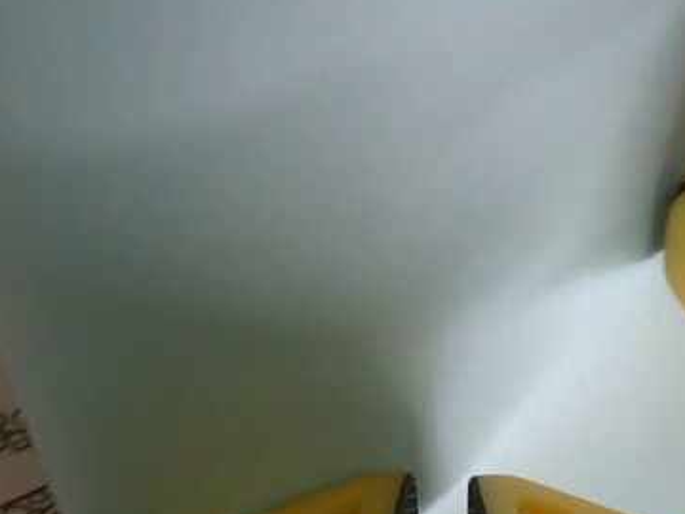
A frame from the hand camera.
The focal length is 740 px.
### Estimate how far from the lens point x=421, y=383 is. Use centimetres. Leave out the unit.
8.9

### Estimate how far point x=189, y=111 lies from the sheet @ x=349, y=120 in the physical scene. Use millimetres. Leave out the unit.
16

